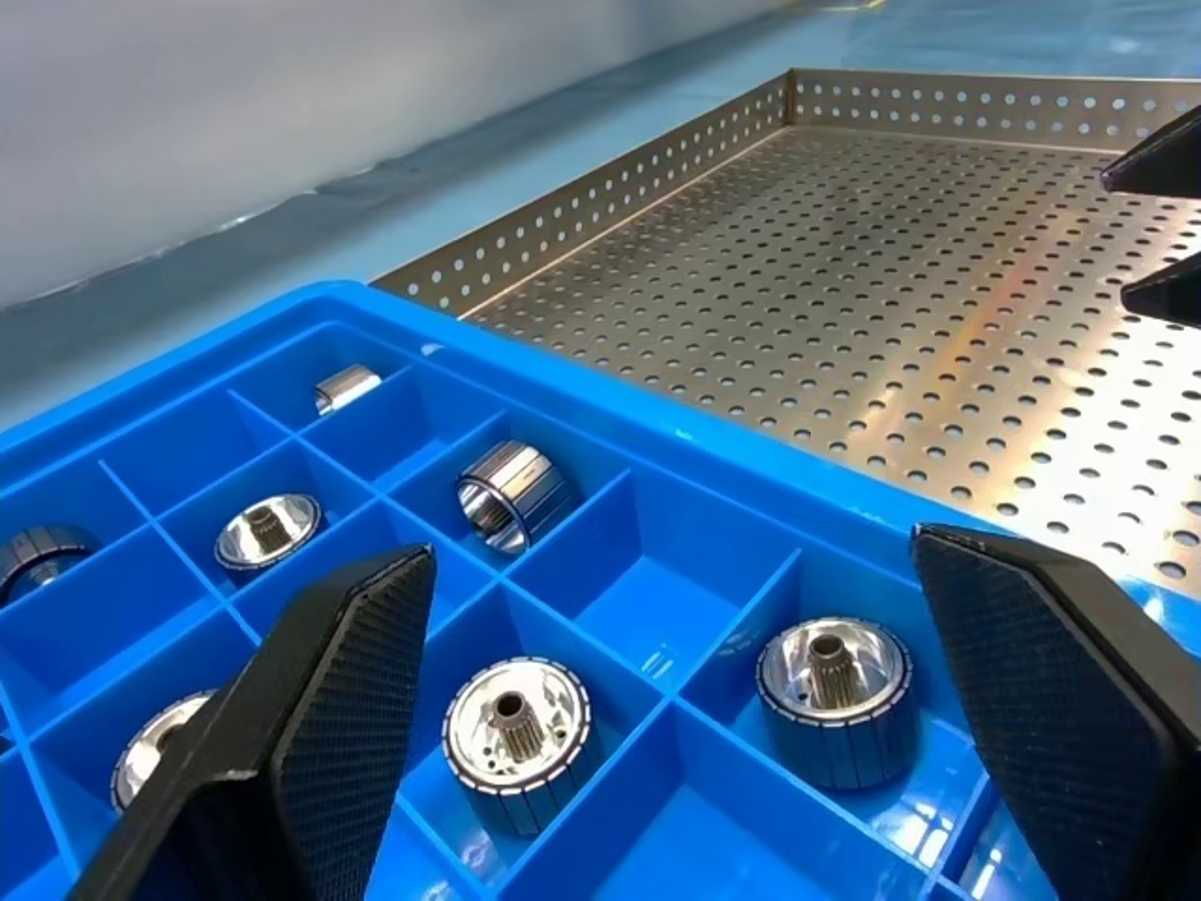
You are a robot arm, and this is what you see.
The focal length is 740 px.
(1) If a hook dragged the metal roller horizontally until it reached the nearer side edge of the picture, would it move right or left? Return JSON.
Solution: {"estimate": "right"}
(2) If the left and right halves of the photo were swapped, would the metal roller end up in the left half? Return JSON.
Solution: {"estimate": "yes"}
